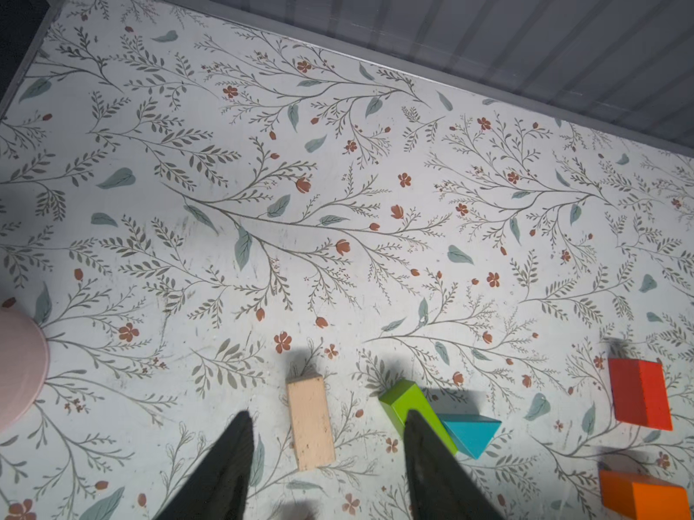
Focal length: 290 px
Operator: For a 5.4 cm opening, is the plain tan wooden block at pixel (307, 392) narrow enough?
1. Yes
2. No
Robot: 1
Operator: How distant is the green block at pixel (403, 398) from the plain tan wooden block at pixel (307, 392)?
1. 14.9 cm
2. 7.8 cm
3. 4.1 cm
4. 28.3 cm
Robot: 2
Operator: Tell me how far into the scene the green block at pixel (403, 398) sits, measured from the camera.
1. 10.8 cm
2. 23.8 cm
Robot: 2
